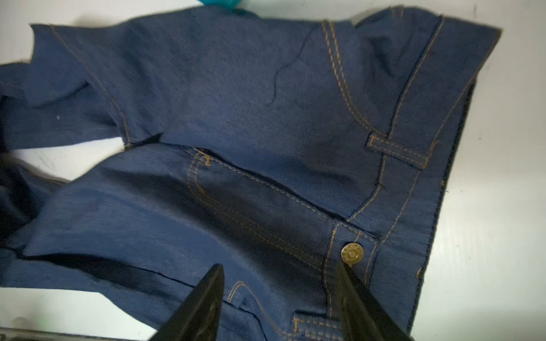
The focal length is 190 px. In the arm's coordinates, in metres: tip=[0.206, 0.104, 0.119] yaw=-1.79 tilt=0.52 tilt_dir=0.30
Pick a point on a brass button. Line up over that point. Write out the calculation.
Brass button: pixel (351, 253)
Going straight down, the gripper lands at: (301, 221)
Offset right in the picture ~ 0.044 m
Offset up in the picture ~ -0.025 m
Picture right, in the arm's axes = (cos(yaw), sin(yaw)) = (cos(-1.79), sin(-1.79)) = (-0.217, -0.976)
Picture up, in the arm's axes = (-sin(yaw), cos(yaw)) = (0.976, -0.217)
Move = offset right * picture right + offset up * picture up = 0.044 * (-0.217, -0.976) + (-0.025) * (0.976, -0.217) = (-0.034, -0.038) m
New position = tip + move = (0.206, 0.104) + (-0.034, -0.038) = (0.172, 0.066) m
Distance to move = sqrt((-0.034)**2 + (-0.038)**2) = 0.051 m
Lined up already (within 0.02 m)? 0.051 >= 0.02, so no
